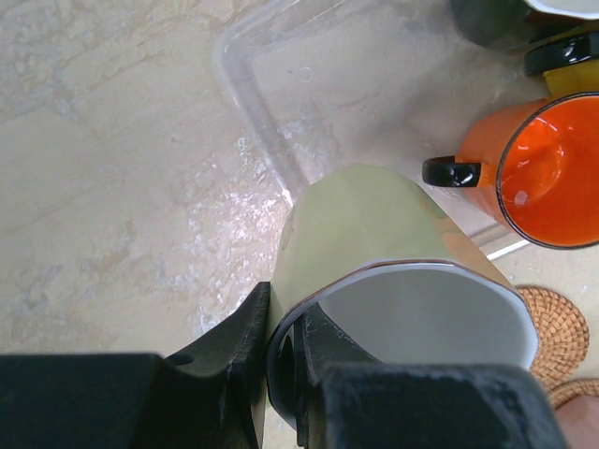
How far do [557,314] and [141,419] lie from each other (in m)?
0.364

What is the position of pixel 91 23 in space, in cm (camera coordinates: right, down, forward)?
(-16.3, -15.6, 27.5)

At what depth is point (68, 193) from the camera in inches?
12.23

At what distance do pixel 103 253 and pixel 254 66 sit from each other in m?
0.208

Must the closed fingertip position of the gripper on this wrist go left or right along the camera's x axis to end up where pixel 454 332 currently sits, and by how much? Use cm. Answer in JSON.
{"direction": "right", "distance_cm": 6.8}

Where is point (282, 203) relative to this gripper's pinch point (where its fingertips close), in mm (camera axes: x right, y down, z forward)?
(-10, -45, 153)

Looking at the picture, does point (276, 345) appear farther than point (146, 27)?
No

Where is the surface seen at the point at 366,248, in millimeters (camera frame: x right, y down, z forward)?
(18, 6, 104)

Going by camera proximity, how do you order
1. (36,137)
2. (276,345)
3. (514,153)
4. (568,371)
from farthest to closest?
(568,371)
(36,137)
(514,153)
(276,345)

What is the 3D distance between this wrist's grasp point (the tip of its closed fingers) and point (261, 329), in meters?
0.053

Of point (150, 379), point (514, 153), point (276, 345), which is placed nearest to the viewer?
point (150, 379)

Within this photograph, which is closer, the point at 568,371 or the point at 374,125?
the point at 374,125

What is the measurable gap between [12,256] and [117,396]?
1.280 ft

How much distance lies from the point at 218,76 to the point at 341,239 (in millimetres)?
219

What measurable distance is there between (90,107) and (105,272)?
0.470 feet

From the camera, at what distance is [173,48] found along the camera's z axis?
0.906 feet

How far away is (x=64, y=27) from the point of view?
27.7cm

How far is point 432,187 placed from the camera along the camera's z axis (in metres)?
0.290

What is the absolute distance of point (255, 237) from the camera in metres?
0.310

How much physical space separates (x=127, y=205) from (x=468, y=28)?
291mm

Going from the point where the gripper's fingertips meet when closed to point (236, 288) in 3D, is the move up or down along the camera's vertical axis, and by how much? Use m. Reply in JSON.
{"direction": "down", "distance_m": 0.029}

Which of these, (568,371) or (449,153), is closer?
(449,153)

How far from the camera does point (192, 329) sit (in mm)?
336

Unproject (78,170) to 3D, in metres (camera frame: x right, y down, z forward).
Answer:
(-0.191, -0.048, 0.305)

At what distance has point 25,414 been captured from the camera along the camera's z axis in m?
0.030

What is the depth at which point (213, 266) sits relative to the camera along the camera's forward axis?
1.048 ft

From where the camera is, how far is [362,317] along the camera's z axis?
0.542 ft
